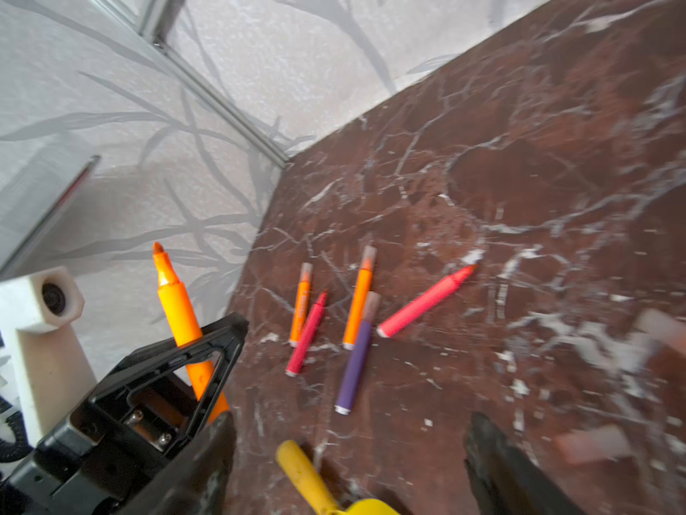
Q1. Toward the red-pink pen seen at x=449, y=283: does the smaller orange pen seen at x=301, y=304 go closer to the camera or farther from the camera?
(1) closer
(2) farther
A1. 1

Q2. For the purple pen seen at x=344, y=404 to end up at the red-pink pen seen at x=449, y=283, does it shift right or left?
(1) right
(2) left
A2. 1

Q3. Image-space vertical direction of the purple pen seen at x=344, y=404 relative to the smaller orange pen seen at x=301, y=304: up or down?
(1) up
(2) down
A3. 2

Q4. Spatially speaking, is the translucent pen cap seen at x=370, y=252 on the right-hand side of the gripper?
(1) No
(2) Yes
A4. 2

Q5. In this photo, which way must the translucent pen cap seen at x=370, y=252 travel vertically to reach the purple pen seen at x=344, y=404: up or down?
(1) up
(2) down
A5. 2

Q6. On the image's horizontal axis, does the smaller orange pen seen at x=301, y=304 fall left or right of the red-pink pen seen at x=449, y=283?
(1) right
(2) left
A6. 2

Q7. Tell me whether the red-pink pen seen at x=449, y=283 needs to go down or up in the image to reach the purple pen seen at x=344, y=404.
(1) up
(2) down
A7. 2

